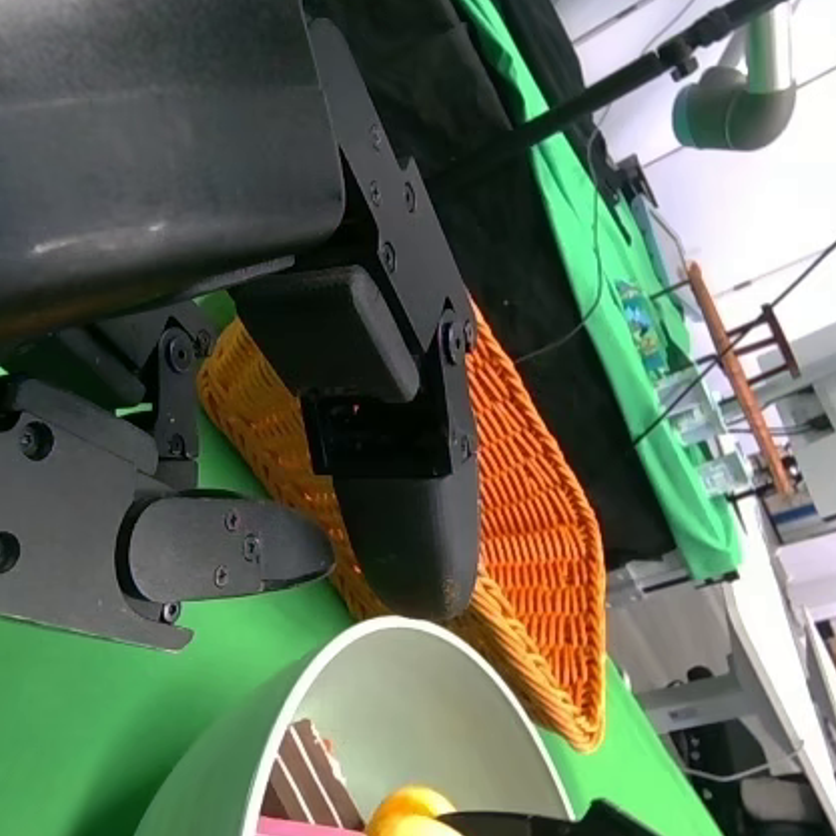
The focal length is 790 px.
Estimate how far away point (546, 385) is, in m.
0.97
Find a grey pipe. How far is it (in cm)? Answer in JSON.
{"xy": [730, 111], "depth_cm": 128.1}
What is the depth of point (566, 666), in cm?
43.5
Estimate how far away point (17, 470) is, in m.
0.10
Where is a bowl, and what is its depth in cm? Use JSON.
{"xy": [409, 706], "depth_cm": 33.1}
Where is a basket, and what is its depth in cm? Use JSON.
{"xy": [524, 532], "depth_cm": 51.6}
